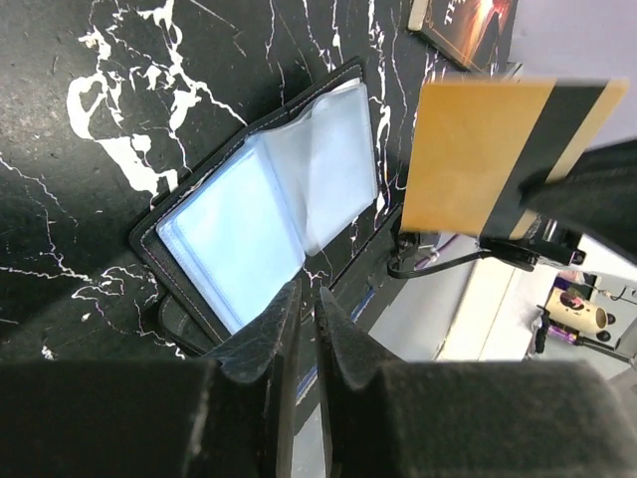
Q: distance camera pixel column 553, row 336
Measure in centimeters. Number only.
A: 259.5
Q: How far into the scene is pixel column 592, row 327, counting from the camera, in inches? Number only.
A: 96.6
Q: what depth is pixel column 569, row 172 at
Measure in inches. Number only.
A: 5.4
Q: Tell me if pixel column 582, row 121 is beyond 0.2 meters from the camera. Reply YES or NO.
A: NO.
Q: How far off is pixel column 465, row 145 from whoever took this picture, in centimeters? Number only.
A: 13.2
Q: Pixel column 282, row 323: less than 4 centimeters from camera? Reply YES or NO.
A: NO.
